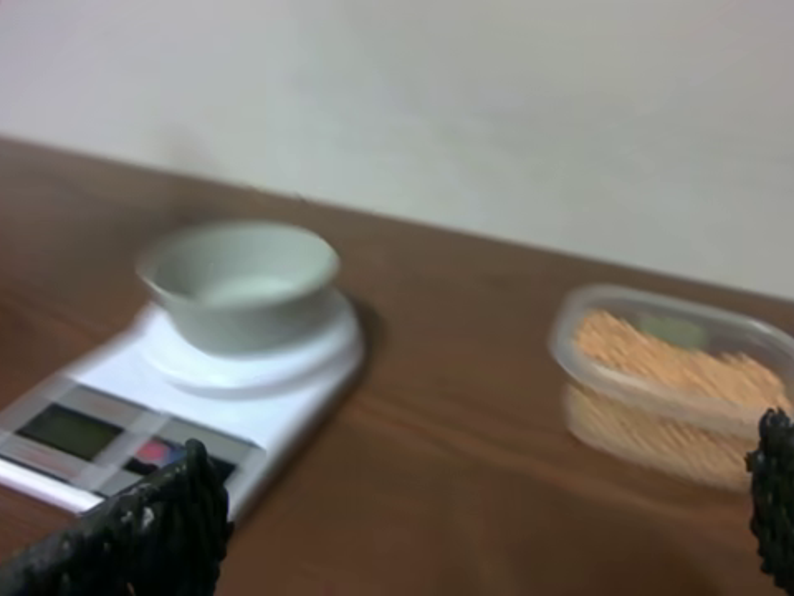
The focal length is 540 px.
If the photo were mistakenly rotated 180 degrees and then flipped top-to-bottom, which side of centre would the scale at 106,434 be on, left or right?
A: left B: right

B

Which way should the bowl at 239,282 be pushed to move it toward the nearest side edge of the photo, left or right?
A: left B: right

A

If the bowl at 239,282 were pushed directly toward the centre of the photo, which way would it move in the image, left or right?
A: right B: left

A

